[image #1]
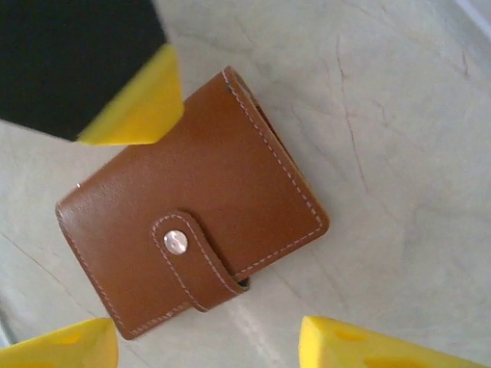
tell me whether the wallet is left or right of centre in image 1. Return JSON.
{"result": "left"}
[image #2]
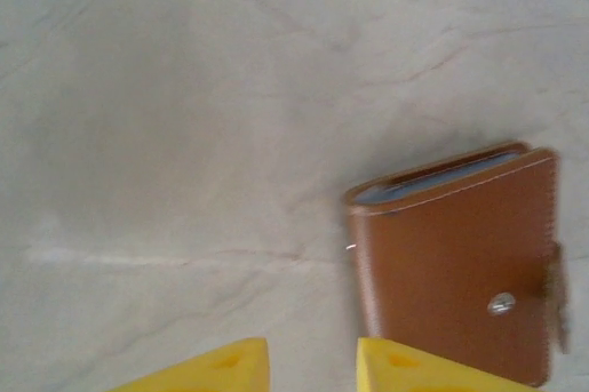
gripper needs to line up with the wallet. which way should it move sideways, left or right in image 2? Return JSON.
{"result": "right"}
